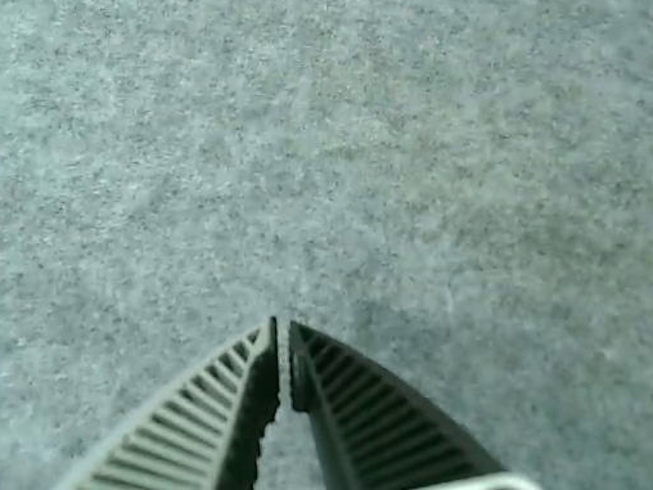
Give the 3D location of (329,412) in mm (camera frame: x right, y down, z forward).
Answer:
(1, 28, 99)

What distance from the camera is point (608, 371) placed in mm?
173

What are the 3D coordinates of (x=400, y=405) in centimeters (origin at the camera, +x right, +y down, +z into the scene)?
(1.2, 2.7, 9.8)

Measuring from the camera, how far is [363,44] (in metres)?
0.20

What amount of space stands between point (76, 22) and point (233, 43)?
5.6 centimetres

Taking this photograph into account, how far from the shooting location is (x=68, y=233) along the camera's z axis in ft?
0.60

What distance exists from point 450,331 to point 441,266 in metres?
0.02

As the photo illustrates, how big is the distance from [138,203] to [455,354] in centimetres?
10.9

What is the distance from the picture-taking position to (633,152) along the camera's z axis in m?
0.19

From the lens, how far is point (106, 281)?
0.18 metres

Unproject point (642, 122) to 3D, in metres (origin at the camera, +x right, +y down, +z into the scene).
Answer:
(0.103, -0.040, 0.192)

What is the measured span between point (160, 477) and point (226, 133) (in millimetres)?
128

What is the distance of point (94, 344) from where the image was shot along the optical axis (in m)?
0.18

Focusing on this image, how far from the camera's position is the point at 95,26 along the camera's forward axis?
0.663 feet

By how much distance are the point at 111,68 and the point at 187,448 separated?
15.0cm

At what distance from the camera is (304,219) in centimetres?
18.4

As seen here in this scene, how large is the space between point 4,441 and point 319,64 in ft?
0.50

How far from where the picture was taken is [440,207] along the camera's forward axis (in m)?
0.18
